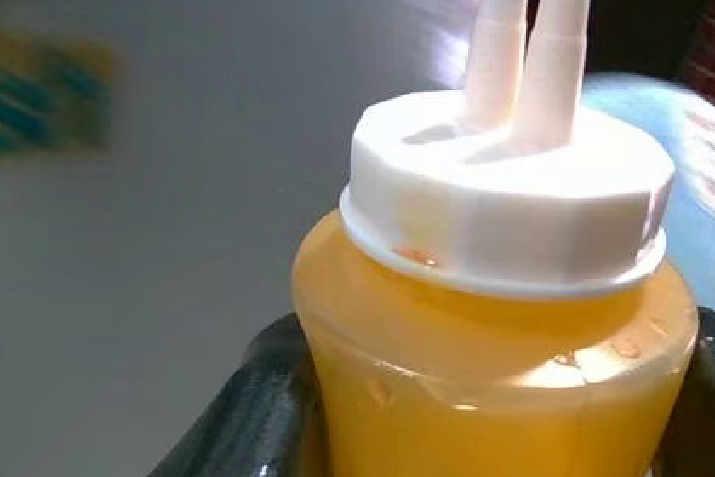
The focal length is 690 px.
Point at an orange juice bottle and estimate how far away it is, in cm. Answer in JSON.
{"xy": [492, 305], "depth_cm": 6.7}
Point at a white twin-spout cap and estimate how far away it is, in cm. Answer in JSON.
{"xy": [492, 188], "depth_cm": 6.0}
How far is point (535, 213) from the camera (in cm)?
6.1
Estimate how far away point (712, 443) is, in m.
0.074
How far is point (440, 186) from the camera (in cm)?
6.2
